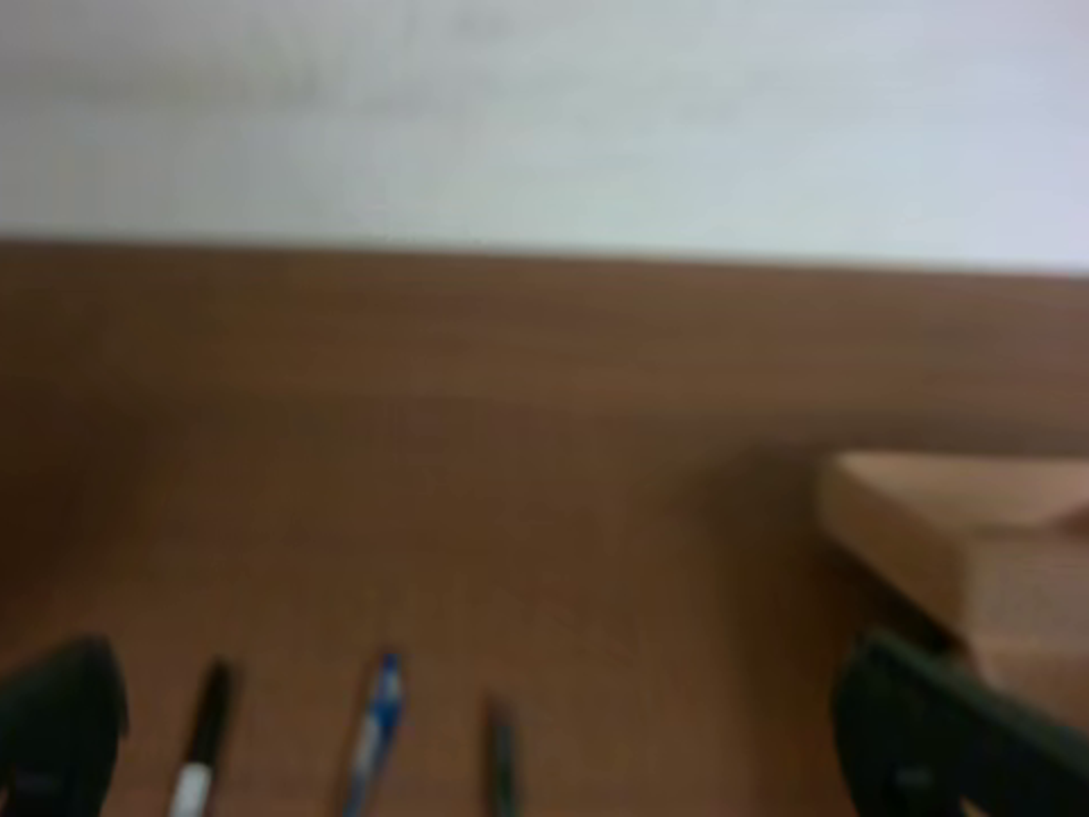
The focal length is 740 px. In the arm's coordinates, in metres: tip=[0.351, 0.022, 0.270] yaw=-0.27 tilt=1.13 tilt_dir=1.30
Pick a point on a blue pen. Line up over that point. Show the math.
Blue pen: pixel (384, 706)
Where the gripper would land: below the picture
Error right in the picture ≈ -0.051 m
Error up in the picture ≈ 0.080 m
Picture right, in the arm's axes = (cos(yaw), sin(yaw)) = (cos(-0.27), sin(-0.27)) = (0.964, -0.267)
Picture up, in the arm's axes = (-sin(yaw), cos(yaw)) = (0.267, 0.964)
Move = error right × picture right + error up × picture up = -0.051 × (0.964, -0.267) + 0.080 × (0.267, 0.964) = (-0.028, 0.091) m
New position = tip + move = (0.351, 0.022) + (-0.028, 0.091) = (0.323, 0.113) m
Distance to move = √((-0.028)² + 0.091²) = 0.095 m
Lined up before the move (within 0.02 m)? 0.095 ≥ 0.02, so no
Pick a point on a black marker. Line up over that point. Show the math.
Black marker: pixel (212, 700)
Where the gripper would land: below the picture
Error right in the picture ≈ -0.138 m
Error up in the picture ≈ 0.082 m
Picture right, in the arm's axes = (cos(yaw), sin(yaw)) = (cos(-0.27), sin(-0.27)) = (0.964, -0.267)
Picture up, in the arm's axes = (-sin(yaw), cos(yaw)) = (0.267, 0.964)
Move = error right × picture right + error up × picture up = -0.138 × (0.964, -0.267) + 0.082 × (0.267, 0.964) = (-0.111, 0.116) m
New position = tip + move = (0.351, 0.022) + (-0.111, 0.116) = (0.240, 0.138) m
Distance to move = √((-0.111)² + 0.116²) = 0.161 m
Lined up before the move (within 0.02 m)? 0.161 ≥ 0.02, so no
